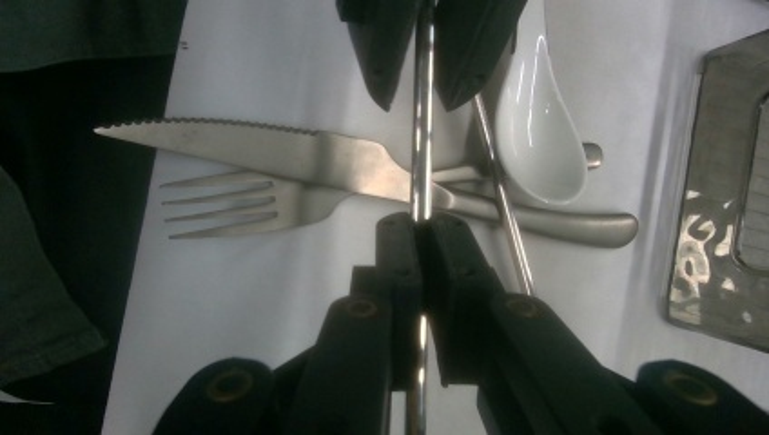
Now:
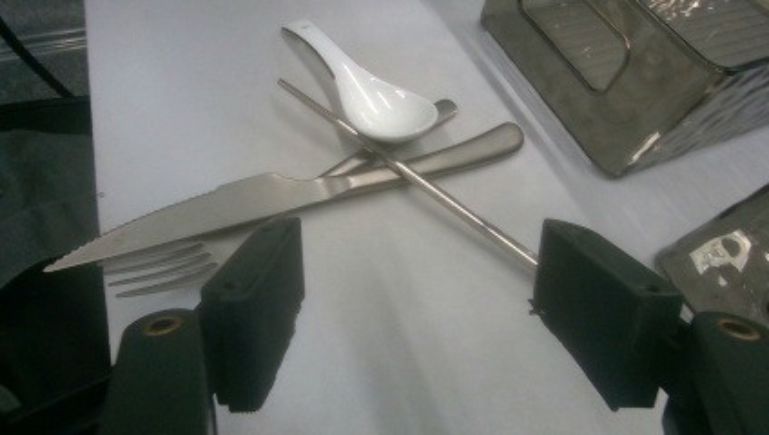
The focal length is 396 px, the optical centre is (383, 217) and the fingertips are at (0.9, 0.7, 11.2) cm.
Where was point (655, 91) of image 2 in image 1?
out of view
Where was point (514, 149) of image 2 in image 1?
[615, 245]
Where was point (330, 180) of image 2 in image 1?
[432, 185]
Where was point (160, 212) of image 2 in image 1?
[244, 127]
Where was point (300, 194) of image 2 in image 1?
[392, 184]
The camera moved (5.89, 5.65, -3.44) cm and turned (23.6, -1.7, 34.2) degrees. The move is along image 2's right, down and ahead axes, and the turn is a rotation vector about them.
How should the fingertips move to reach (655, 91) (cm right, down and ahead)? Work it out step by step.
Same point in image 1: out of view, so can't triangulate
Depth by eye ≈ 17.4 cm
Right of the camera ≈ 12.1 cm
Down from the camera ≈ -5.6 cm
Offset = (right, down, depth) - fingertips = (12.1, -5.6, 17.4) - (0.9, 0.7, 11.2) = (11.2, -6.3, 6.2) cm
Between the fingers? no
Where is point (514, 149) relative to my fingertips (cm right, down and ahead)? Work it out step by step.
Same point in image 1: (615, 245)
Lens distortion: small
With the camera's turn undone = (615, 245) rotated by (-23.6, 1.7, -34.2) degrees = (663, 258)
Shift in x = 663 - 514 = 149 px
Pixels from centre = 663 - 383 = 280 px
Depth = (focal length * move right - pixels from centre * move ahead) / shift = (396 * 5.89 - 280 * (-3.44)) / 149 = (2332.44 - (-963.2)) / 149 = 3295.64 / 149 = 22.1 cm
Right of the camera = (x - centre x) * depth / focal length = (514 - 383) * 22.1 / 396 = 7.3 cm
Down from the camera = (y - centre y) * depth / focal length = (149 - 217) * 22.1 / 396 = -3.8 cm
Offset = (right, down, depth) - fingertips = (7.3, -3.8, 22.1) - (0.9, 0.7, 11.2) = (6.4, -4.5, 10.9) cm
Between the fingers? no
